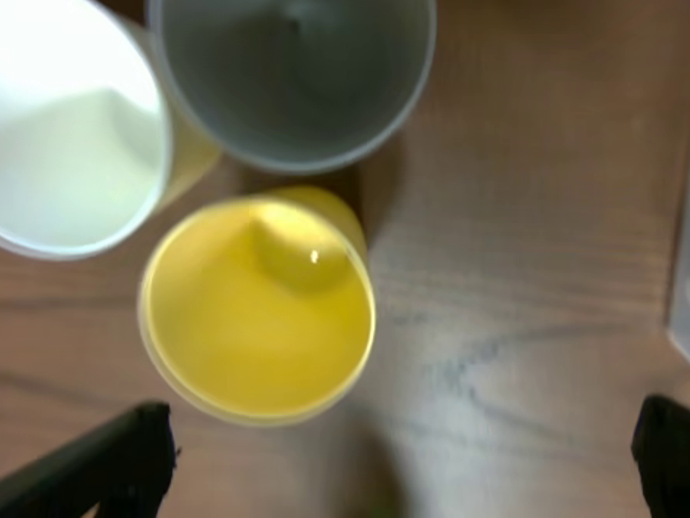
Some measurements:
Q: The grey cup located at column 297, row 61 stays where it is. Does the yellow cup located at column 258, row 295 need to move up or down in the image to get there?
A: Up
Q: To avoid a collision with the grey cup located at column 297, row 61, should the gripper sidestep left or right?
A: Right
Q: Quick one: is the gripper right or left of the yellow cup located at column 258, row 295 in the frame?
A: Right
